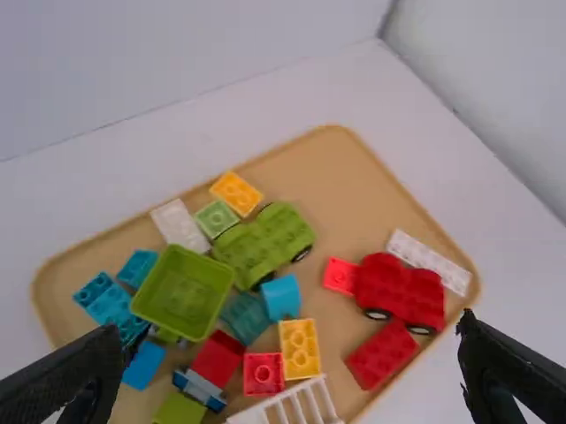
### Work out how much the end effector should move sideways and vertically to point at the yellow brick located at [300, 349]. Measure in millimetres. No need to be exact.
8 mm to the right, 162 mm down

### Relative to my fingertips, how far to the side is the red brick located at [263, 374] (millimetres)? No need to be exact.
23 mm to the left

### find the forward offset of the white rack located at [286, 408] from the fingertips along the approach axis
Measure in millimetres. No need to be exact.
~111 mm

### Would the yellow brick located at [300, 349] remain out ahead of the end effector after it moves 80 mm forward? (yes/no)
yes

### In the image from the wrist camera, what shift lines the gripper up on the white rack located at [286, 408] (millimetres)? No need to be exact.
3 mm to the left, 191 mm down

### the depth at the red brick located at [263, 374] (millimetres)? No need to be exact.
~282 mm

